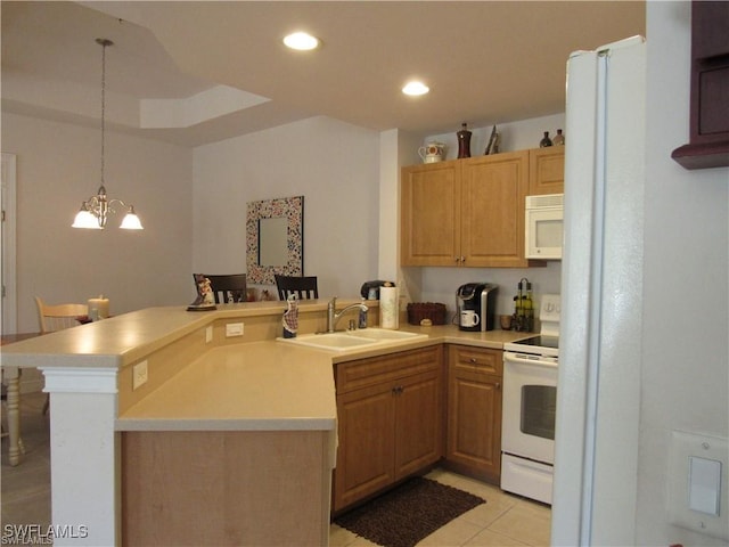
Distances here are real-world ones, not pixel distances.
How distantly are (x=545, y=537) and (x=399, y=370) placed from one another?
3.60 ft

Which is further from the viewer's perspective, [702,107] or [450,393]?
[450,393]

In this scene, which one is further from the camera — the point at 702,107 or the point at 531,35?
the point at 531,35

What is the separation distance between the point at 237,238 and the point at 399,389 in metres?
3.26

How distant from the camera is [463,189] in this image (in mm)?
3535

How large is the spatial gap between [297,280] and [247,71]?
63.8 inches

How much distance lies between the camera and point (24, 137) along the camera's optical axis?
185 inches

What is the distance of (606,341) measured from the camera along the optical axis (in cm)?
65

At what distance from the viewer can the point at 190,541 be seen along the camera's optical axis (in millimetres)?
1488

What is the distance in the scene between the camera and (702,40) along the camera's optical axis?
0.52m

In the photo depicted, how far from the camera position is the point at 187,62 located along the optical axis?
102 inches

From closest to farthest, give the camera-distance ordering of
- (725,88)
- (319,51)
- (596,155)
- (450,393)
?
(725,88), (596,155), (319,51), (450,393)

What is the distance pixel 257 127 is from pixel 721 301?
16.0 feet

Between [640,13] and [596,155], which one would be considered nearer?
[596,155]

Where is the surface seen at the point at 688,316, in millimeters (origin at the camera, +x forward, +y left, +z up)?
(570, -371, -49)

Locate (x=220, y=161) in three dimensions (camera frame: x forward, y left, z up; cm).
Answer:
(564, 163, 127)

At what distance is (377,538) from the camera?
2.44 meters

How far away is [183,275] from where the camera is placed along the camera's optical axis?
19.5ft

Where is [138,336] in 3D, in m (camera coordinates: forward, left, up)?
(1.68, 0.76, -0.21)

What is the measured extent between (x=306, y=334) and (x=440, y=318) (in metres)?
1.20

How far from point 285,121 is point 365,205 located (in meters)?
1.26

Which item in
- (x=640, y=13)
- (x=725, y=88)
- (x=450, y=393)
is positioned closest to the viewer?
(x=725, y=88)

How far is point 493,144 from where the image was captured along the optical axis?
351cm
